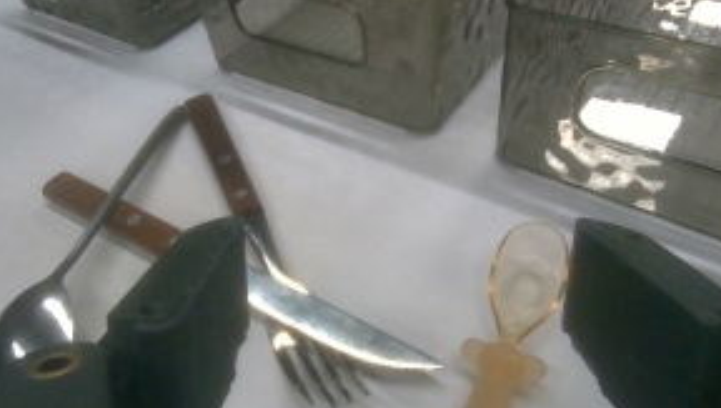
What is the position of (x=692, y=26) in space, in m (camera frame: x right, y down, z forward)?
(0.196, -0.105, 0.323)

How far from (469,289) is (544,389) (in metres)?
0.046

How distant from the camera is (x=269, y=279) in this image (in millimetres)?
212

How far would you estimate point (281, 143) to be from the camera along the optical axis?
279 millimetres

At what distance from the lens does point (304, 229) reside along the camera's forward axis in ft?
0.775

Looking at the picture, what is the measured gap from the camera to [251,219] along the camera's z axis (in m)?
0.235

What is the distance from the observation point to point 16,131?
307 millimetres

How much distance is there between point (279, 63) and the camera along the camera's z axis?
0.297 m

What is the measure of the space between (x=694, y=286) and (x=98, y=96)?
0.331 meters

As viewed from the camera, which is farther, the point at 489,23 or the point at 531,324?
the point at 489,23

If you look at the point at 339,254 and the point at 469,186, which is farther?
the point at 469,186

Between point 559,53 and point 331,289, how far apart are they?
123 mm

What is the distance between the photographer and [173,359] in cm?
6.7

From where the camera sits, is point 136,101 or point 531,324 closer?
point 531,324

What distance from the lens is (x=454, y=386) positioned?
0.182 metres

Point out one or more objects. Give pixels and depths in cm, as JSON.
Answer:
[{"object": "fork", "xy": [314, 376], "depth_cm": 18.2}, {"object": "little", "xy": [416, 354], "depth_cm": 18.4}, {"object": "wooden-handled knife", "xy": [329, 329], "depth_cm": 19.3}, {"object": "amber plastic spoon", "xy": [509, 329], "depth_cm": 19.4}]

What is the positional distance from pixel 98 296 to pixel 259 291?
0.069 metres

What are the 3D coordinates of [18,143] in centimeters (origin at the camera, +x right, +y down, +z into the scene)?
(-18.9, -3.3, 29.8)
